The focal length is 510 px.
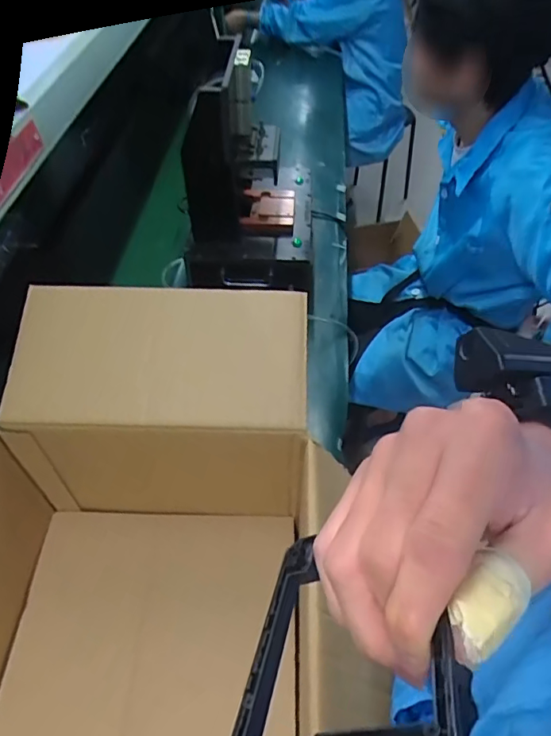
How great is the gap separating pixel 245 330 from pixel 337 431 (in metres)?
0.368

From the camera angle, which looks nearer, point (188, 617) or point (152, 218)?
point (188, 617)

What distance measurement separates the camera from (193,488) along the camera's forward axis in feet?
2.003

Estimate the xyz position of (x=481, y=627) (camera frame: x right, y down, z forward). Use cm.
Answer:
(6.3, 7.9, 15.5)

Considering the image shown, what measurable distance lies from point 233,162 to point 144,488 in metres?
0.596

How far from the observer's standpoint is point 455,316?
3.710 ft

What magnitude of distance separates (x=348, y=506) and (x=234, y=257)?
814mm

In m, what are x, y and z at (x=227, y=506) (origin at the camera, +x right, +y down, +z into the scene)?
(-0.060, 0.173, 0.636)

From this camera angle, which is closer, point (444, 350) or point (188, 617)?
point (188, 617)

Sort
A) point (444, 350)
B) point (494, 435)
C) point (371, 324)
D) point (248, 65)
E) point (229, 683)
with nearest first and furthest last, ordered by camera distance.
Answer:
point (494, 435) < point (229, 683) < point (248, 65) < point (444, 350) < point (371, 324)

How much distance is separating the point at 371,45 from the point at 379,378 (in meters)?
1.826

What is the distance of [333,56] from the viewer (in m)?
2.320

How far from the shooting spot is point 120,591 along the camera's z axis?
0.594 metres

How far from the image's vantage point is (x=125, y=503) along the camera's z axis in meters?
0.634

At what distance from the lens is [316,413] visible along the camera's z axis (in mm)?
842

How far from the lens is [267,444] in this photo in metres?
0.521

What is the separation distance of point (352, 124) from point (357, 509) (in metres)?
2.680

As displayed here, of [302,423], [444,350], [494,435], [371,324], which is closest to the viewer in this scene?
[494,435]

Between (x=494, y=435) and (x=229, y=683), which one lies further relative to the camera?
(x=229, y=683)

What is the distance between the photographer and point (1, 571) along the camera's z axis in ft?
1.738

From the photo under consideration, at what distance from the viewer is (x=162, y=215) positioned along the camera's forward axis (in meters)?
1.208

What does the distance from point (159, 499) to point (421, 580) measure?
51.9 centimetres

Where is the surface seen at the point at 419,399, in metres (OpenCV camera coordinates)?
(0.346, 0.075, 1.222)
